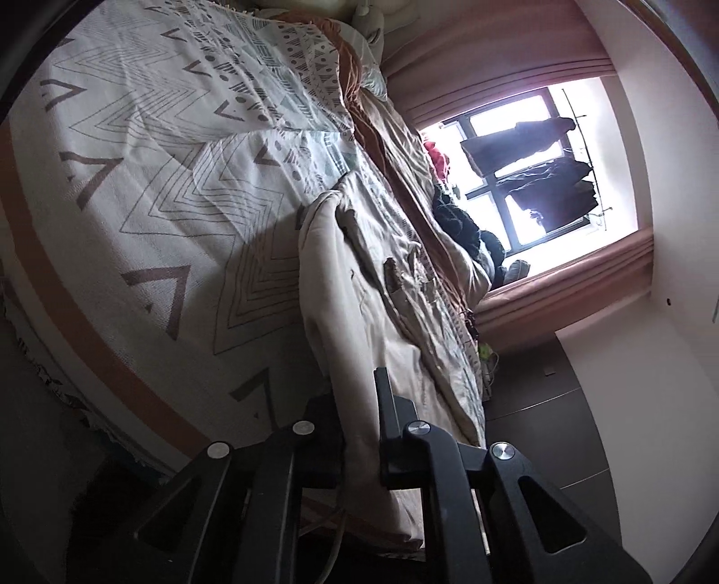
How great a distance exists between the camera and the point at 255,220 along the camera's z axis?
0.196m

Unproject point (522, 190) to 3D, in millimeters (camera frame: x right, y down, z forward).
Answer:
(1222, -848, 1658)

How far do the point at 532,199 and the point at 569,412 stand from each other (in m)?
1.542

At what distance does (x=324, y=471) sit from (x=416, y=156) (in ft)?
4.868

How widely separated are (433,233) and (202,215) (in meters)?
0.974

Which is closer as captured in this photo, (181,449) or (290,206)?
(181,449)

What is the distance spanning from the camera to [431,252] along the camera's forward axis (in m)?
1.032

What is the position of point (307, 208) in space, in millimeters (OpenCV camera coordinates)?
(-54, -104, 282)

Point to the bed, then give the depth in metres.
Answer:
(148,188), 0.109 metres

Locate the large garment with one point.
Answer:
(360, 314)

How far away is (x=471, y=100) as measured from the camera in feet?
3.795

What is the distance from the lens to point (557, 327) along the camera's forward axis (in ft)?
5.841

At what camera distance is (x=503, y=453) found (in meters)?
0.061

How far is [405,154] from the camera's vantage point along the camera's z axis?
1168mm

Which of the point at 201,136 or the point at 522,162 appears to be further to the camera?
the point at 522,162

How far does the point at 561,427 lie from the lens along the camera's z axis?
132.4 centimetres

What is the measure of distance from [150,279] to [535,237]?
2.896 m

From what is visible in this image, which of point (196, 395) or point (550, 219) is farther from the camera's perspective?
point (550, 219)

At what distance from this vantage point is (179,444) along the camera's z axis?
0.094m
